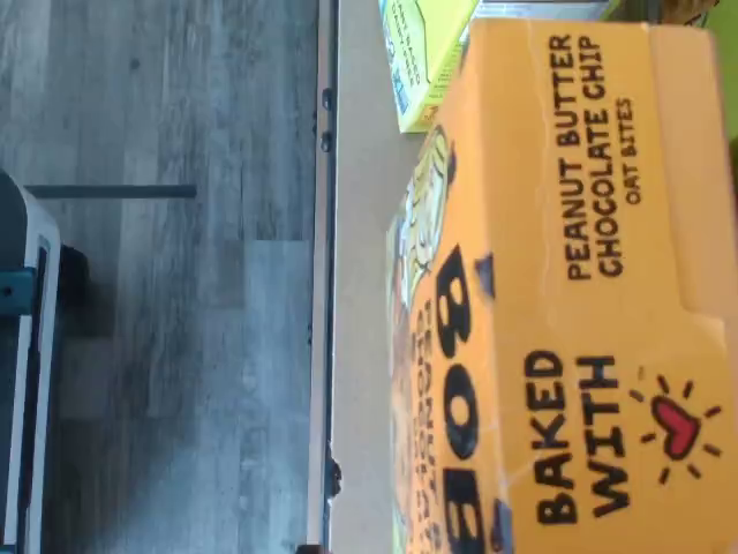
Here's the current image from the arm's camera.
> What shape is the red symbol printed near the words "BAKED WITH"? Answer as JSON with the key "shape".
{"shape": "heart"}
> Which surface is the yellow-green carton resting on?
The yellow-green carton is resting on the tan surface.
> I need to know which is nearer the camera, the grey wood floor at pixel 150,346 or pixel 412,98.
Pixel 412,98 is in front.
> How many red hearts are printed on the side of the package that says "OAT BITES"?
One heart
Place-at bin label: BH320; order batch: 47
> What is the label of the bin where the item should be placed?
The item should go in the bin labelled BH320.
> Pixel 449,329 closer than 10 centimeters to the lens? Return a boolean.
False
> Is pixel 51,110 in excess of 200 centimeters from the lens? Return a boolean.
False
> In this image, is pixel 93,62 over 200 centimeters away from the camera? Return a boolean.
False
